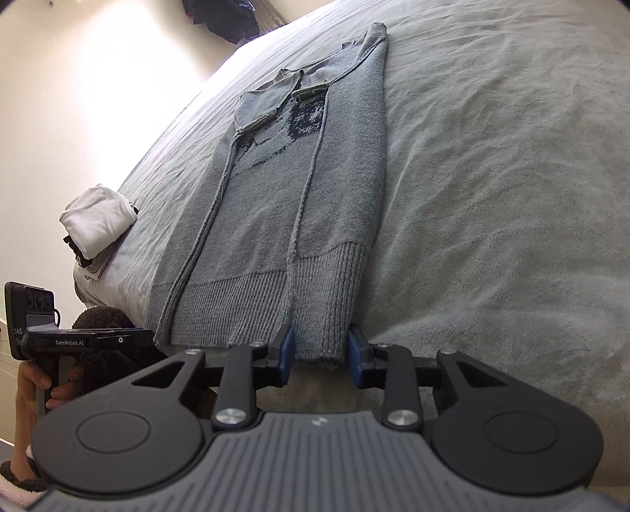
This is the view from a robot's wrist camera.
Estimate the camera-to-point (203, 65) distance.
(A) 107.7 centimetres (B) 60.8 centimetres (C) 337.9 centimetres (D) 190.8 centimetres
(D)
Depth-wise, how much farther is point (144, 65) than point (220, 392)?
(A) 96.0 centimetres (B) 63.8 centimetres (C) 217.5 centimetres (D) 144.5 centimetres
(D)
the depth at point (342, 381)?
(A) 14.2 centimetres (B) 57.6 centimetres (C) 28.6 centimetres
(A)
